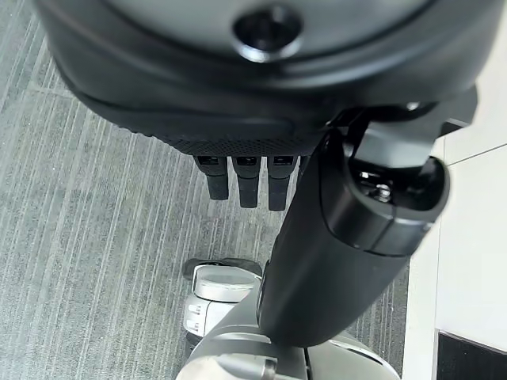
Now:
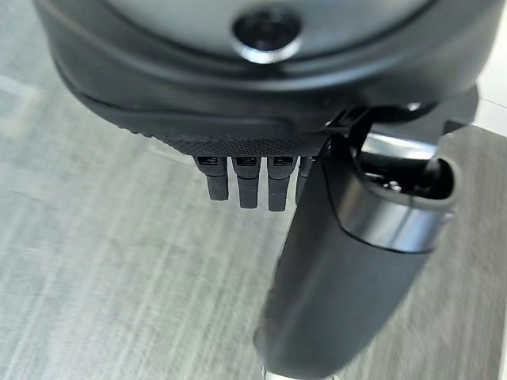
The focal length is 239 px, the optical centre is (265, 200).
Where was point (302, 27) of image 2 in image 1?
on the gripper
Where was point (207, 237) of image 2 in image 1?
[107, 173]
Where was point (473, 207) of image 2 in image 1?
hidden
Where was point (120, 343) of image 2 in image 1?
[30, 291]
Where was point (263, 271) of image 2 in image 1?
[174, 197]
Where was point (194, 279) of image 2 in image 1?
[101, 216]
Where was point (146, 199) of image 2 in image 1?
[28, 143]
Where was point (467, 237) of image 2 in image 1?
hidden
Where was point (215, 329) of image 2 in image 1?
[134, 259]
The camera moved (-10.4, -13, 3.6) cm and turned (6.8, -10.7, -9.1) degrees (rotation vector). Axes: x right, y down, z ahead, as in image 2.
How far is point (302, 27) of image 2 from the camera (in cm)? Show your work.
Match in image 1: it moves with the camera, so can't triangulate
Estimated depth ~ 4.3 cm
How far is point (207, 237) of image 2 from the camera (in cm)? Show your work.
Match in image 1: (107, 173)
Lens distortion: small
With the camera's turn undone = (107, 173) rotated by (-6.8, 10.7, 9.1) degrees = (169, 184)
Disparity in y = 184 - 237 = -53 px
Pixels from centre = 184 - 200 = -16 px
Depth = (focal length * move down - pixels from centre * move ahead) / disparity = (239 * (-13) - (-16) * 3.6) / (-53) = (-3107 - (-57.6)) / (-53) = -3049.4 / (-53) = 57.5 cm
